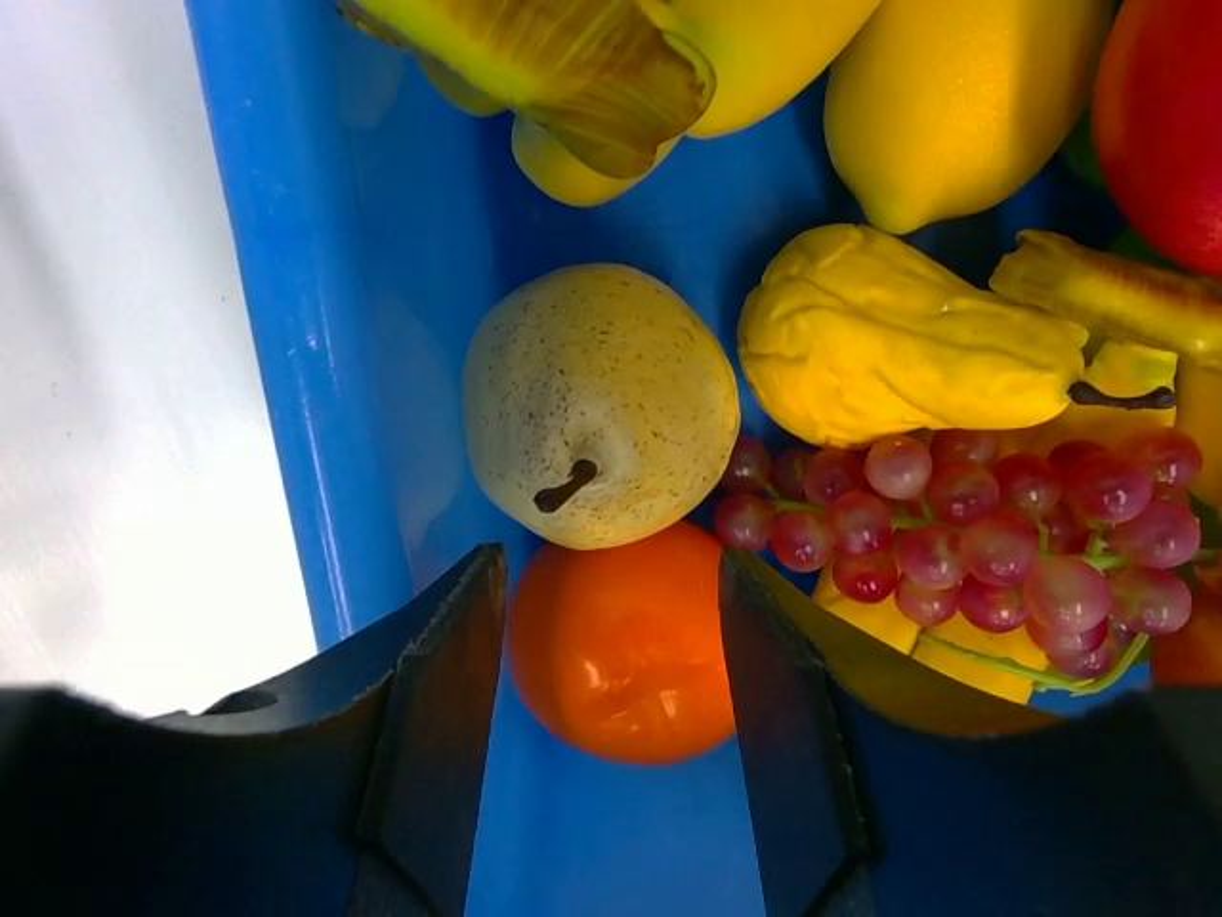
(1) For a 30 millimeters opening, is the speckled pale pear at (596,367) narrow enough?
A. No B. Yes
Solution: A
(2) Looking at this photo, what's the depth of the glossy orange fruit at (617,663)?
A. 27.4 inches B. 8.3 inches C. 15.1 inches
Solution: B
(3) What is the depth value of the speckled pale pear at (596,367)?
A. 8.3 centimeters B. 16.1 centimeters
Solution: B
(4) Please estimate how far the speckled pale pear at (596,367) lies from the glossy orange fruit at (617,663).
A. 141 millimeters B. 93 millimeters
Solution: B
